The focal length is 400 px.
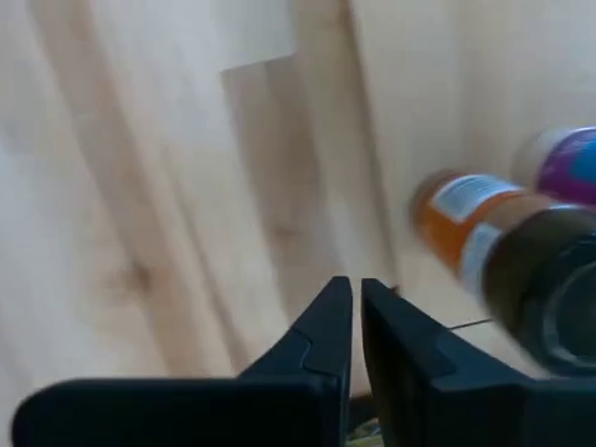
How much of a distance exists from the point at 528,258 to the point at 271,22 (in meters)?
0.178

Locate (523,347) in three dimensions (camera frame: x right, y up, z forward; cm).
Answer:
(6.3, -3.5, 10.8)

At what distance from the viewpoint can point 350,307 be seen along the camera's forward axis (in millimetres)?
86

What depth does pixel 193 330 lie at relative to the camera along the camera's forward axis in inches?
10.47

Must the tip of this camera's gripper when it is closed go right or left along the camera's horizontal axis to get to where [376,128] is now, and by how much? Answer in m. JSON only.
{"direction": "right", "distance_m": 0.021}

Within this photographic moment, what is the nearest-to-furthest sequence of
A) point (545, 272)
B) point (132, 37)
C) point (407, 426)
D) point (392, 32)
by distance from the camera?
point (407, 426), point (545, 272), point (392, 32), point (132, 37)

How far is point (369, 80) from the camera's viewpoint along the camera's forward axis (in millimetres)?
185

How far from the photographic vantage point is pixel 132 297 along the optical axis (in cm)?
25.8

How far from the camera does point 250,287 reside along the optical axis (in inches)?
10.16

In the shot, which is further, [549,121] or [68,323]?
[68,323]

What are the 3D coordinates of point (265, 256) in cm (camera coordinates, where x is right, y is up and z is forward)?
(-2.0, -2.1, 25.2)

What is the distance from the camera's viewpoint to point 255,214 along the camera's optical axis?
9.64 inches

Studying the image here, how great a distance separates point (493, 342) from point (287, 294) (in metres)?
0.143

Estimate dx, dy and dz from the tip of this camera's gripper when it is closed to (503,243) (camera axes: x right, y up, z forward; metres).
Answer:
(0.045, 0.013, 0.008)

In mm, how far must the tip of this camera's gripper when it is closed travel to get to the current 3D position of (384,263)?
152

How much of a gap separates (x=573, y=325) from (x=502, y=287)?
0.77 inches

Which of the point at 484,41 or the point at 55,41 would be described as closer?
the point at 484,41

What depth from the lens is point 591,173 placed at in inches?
5.67

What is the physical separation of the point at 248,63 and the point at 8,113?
0.135m

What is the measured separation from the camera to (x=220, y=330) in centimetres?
26.6

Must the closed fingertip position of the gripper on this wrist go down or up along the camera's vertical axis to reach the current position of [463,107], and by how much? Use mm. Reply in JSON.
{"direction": "up", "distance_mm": 75}

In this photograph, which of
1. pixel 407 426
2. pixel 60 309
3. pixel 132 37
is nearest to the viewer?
pixel 407 426

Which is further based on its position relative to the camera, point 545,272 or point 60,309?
point 60,309

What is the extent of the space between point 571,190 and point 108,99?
0.231 m

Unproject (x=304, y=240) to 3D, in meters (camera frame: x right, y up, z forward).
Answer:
(0.005, -0.010, 0.250)

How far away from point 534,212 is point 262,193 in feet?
0.511

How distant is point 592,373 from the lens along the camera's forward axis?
0.103 metres
